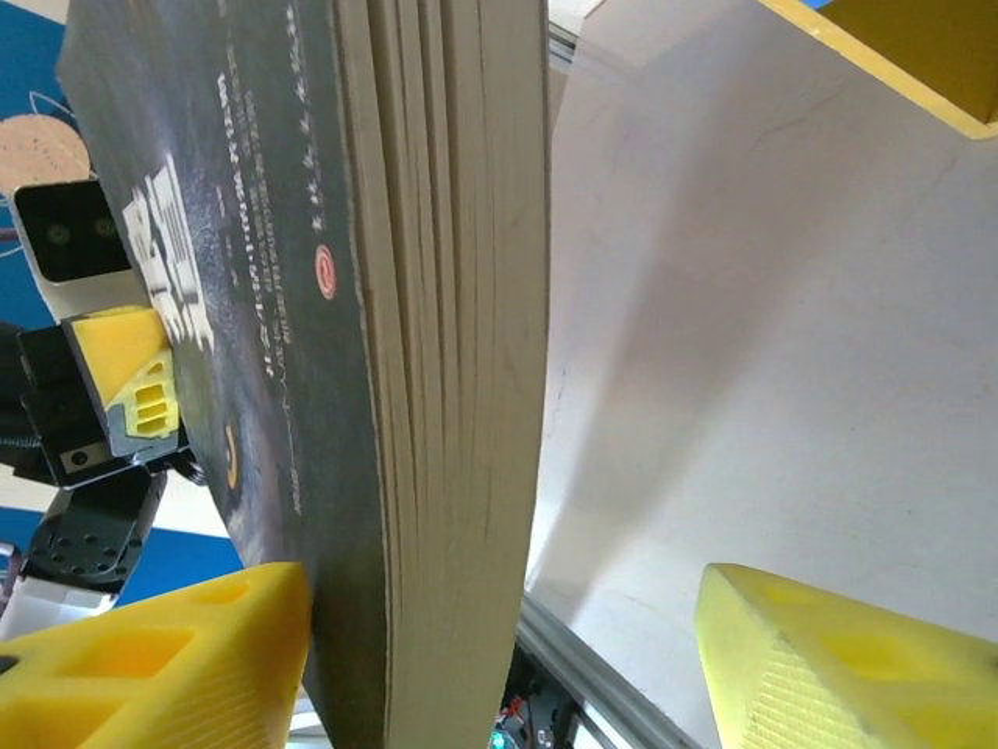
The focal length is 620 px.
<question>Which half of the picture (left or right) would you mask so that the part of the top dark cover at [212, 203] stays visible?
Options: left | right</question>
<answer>right</answer>
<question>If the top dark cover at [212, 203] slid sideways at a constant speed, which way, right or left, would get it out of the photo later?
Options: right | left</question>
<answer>right</answer>
